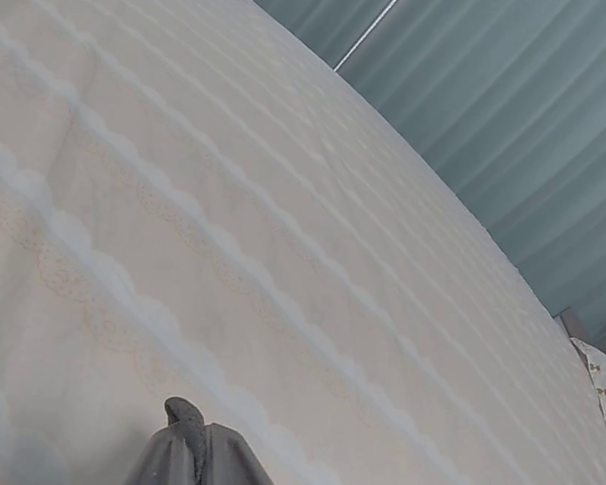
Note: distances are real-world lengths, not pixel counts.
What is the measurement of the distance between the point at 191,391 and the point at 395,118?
130.2 cm

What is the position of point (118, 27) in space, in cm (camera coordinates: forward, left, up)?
(30.9, 16.8, 21.2)

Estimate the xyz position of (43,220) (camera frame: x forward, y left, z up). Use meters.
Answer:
(0.140, 0.112, 0.010)

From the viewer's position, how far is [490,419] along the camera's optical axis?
35.4 cm

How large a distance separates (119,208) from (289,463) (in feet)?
0.49

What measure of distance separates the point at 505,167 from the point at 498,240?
27.0cm

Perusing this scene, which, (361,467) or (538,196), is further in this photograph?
(538,196)

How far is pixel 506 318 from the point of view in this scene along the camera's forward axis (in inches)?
25.20

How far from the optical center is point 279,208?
29.5 centimetres

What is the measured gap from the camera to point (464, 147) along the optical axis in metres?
1.29

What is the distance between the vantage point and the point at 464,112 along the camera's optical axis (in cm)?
124.3

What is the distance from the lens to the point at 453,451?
271 mm

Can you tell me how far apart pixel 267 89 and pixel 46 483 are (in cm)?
47.3

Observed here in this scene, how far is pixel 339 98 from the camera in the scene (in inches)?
30.13

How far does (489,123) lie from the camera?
4.069 feet

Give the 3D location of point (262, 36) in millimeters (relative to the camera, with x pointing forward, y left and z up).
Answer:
(704, 64, 408)

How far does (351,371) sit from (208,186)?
0.492 ft

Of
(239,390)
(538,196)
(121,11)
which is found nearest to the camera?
(239,390)

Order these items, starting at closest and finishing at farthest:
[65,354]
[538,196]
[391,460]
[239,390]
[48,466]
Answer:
[48,466] < [65,354] < [239,390] < [391,460] < [538,196]

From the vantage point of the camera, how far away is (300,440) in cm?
17.5

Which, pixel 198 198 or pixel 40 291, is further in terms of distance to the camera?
pixel 198 198

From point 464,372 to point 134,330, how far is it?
33.3 centimetres

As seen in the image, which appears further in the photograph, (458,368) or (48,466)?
(458,368)
